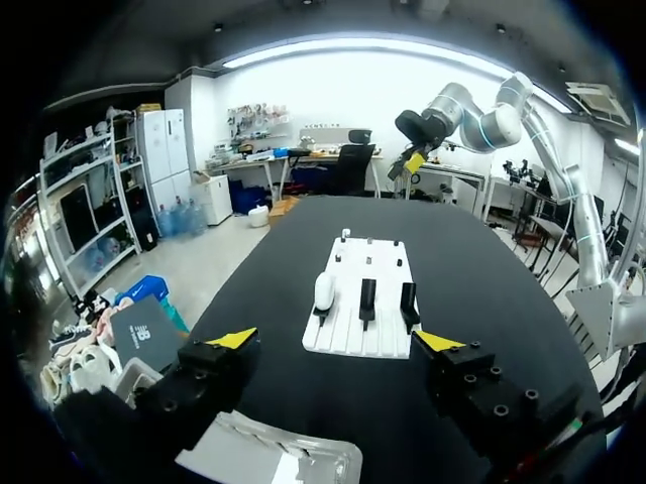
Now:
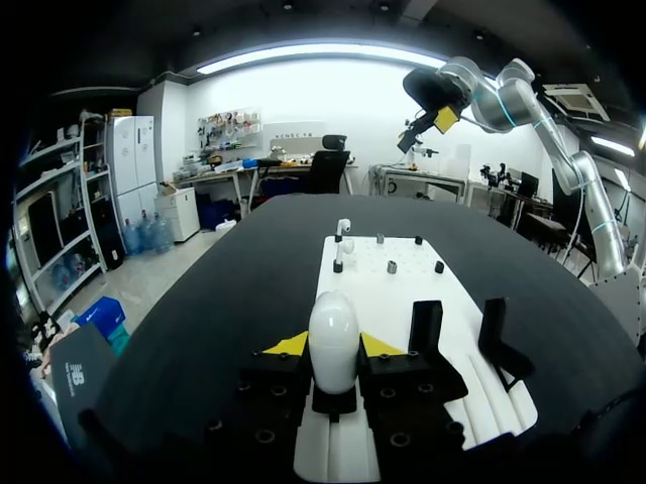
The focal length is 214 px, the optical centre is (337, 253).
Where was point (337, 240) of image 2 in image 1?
[342, 241]
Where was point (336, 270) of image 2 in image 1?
[337, 260]
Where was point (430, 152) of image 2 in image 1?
[453, 146]
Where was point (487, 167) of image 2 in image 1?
[509, 163]
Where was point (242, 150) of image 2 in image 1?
[273, 139]
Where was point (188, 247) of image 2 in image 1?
[221, 230]
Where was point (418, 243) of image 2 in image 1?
[395, 245]
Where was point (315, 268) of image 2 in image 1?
[326, 258]
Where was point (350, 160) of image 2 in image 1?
[376, 152]
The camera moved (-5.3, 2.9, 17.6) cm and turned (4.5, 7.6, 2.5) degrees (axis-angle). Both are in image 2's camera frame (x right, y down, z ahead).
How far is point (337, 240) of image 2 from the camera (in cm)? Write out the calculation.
Same point in image 1: (342, 241)
Lens distortion: small
Corrected for the turn = (342, 241) rotated by (-4.5, -7.6, -2.5) degrees = (313, 258)
Shift in x = 313 - 337 = -24 px
Pixels from centre = 313 - 337 = -24 px
Depth = (focal length * move right - pixels from centre * move ahead) / shift = (214 * (-5.3) - (-24) * 17.6) / (-24) = (-1134.2 - (-422.4)) / (-24) = -711.8 / (-24) = 29.7 cm
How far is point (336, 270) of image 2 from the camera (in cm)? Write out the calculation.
Same point in image 1: (337, 260)
Lens distortion: small
Corrected for the turn = (337, 260) rotated by (-4.5, -7.6, -2.5) degrees = (309, 278)
Shift in x = 309 - 336 = -27 px
Pixels from centre = 309 - 337 = -28 px
Depth = (focal length * move right - pixels from centre * move ahead) / shift = (214 * (-5.3) - (-28) * 17.6) / (-27) = (-1134.2 - (-492.8)) / (-27) = -641.4 / (-27) = 23.8 cm
